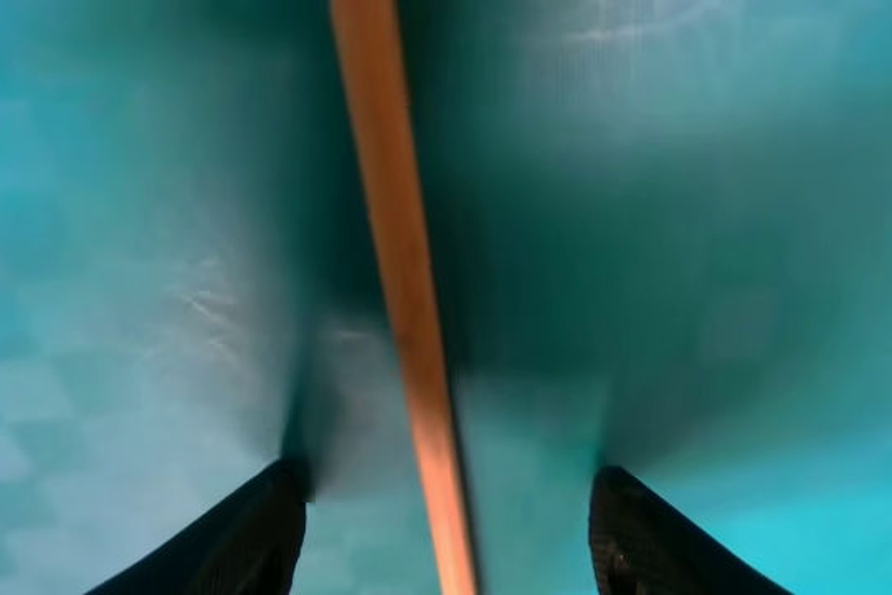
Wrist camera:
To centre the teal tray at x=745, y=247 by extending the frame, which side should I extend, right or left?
right
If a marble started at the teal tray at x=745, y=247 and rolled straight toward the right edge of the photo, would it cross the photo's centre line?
no
